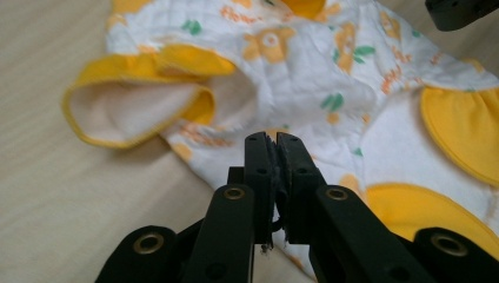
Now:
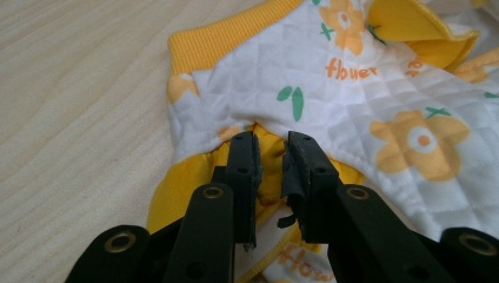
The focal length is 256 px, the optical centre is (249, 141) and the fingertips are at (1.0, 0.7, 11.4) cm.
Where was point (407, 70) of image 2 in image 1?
[283, 18]
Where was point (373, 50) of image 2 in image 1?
[260, 6]
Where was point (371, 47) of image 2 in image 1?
[258, 5]
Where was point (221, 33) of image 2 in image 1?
out of view
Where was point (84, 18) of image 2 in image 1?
out of view
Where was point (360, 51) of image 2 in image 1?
[249, 6]
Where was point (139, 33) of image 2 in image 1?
out of view
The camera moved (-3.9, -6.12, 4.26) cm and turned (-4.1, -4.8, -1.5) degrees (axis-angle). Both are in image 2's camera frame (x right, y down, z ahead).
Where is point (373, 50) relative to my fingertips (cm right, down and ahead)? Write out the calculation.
Same point in image 1: (260, 6)
Lens distortion: small
Without the rotation = (260, 6) rotated by (4.1, 4.8, 1.5) degrees = (287, -19)
Disparity in x = 287 - 373 = -86 px
Pixels from centre = 287 - 249 = 38 px
Depth = (focal length × move right - pixels from centre × move ahead) / disparity = (256 × (-3.9) - 38 × 4.26) / (-86) = (-998.4 - 161.88) / (-86) = -1160.28 / (-86) = 13.5 cm
Right of the camera = (x - centre x) × depth / focal length = (373 - 249) × 13.5 / 256 = 6.5 cm
Down from the camera = (y - centre y) × depth / focal length = (50 - 141) × 13.5 / 256 = -4.8 cm
From the fingertips = (right, down, depth) - fingertips = (6.5, -4.8, 13.5) - (1.0, 0.7, 11.4) = (5.5, -5.5, 2.1) cm
Between the fingers? no
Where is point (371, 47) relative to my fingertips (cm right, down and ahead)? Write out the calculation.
Same point in image 1: (258, 5)
Lens distortion: small
Without the rotation = (258, 5) rotated by (4.1, 4.8, 1.5) degrees = (284, -20)
Disparity in x = 284 - 371 = -87 px
Pixels from centre = 284 - 249 = 35 px
Depth = (focal length × move right - pixels from centre × move ahead) / disparity = (256 × (-3.9) - 35 × 4.26) / (-87) = (-998.4 - 149.1) / (-87) = -1147.5 / (-87) = 13.2 cm
Right of the camera = (x - centre x) × depth / focal length = (371 - 249) × 13.2 / 256 = 6.3 cm
Down from the camera = (y - centre y) × depth / focal length = (47 - 141) × 13.2 / 256 = -4.8 cm
From the fingertips = (right, down, depth) - fingertips = (6.3, -4.8, 13.2) - (1.0, 0.7, 11.4) = (5.3, -5.5, 1.8) cm
Between the fingers? no
